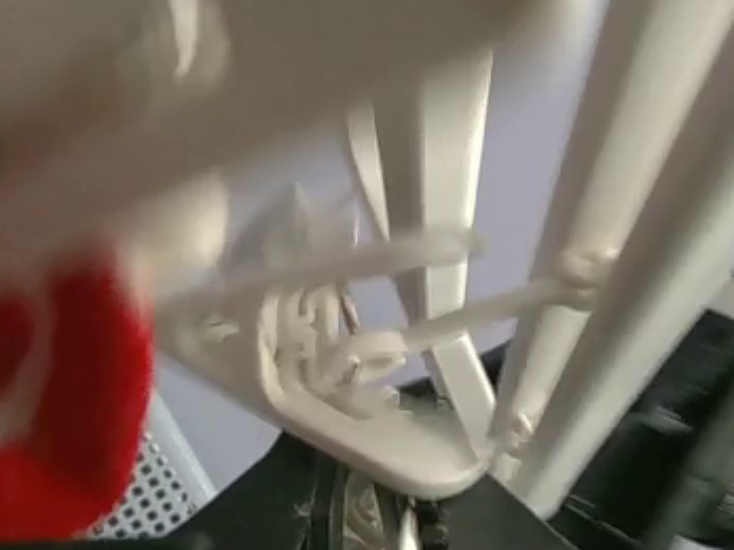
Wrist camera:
> Report the depth value at point [373, 453]. Answer in a sentence.
From the look of it, point [373, 453] is 4.0 inches from the camera.
> Distance of point [290, 496] from the lens? Answer in a sentence.
The camera depth at point [290, 496] is 3.7 inches.
> Which one is more in the foreground, point [246, 464] or point [730, 468]? Answer in a sentence.
In the comparison between point [246, 464] and point [730, 468], the closer to the camera is point [730, 468].
> In this picture, how far from the camera is point [614, 544]? Answer in a sentence.
Relative to the camera, point [614, 544] sits at a depth of 10.7 inches.
> Please identify which of point [318, 485] and point [732, 352] is nearest the camera. Answer in a sentence.
Of point [318, 485] and point [732, 352], the camera is closer to point [318, 485].
